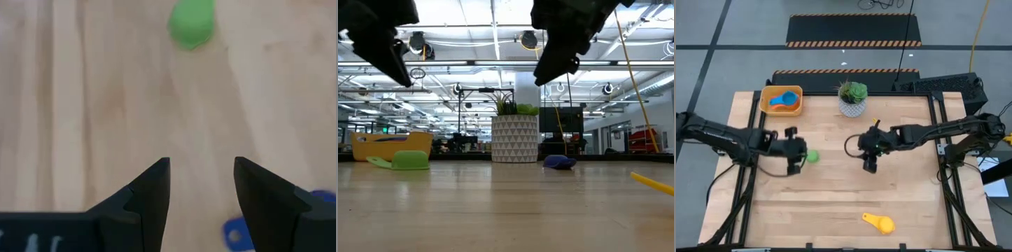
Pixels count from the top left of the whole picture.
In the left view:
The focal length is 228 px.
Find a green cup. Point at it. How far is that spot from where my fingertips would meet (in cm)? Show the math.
Where the fingertips would meet: at (201, 166), depth ≈ 10.9 cm
Green cup: at (192, 22), depth ≈ 27.4 cm
Ahead = object depth − fingertip depth = 27.4 − 10.9 = 16.5 cm
Right of the fingertips ≈ 0.5 cm
Down from the fingertips ≈ -14.7 cm
Distance = √(ahead² + right² + down²) = √(16.5² + 0.5² + (-14.7)²) = 22.1 cm
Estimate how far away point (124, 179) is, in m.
0.251
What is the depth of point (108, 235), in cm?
3.7
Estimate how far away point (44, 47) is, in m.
0.321
